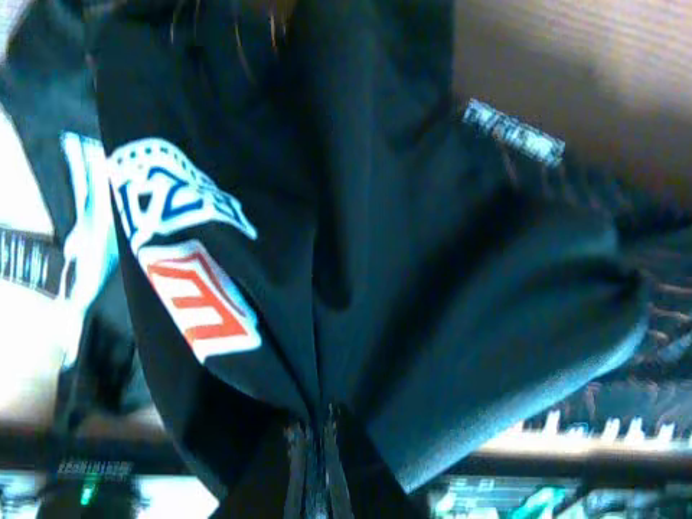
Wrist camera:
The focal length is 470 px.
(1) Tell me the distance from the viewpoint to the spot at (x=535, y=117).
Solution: 19.9 centimetres
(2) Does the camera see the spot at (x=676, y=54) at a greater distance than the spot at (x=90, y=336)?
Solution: no
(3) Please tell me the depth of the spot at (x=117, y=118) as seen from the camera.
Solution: 13.8 centimetres
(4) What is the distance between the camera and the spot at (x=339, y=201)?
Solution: 16.7 centimetres
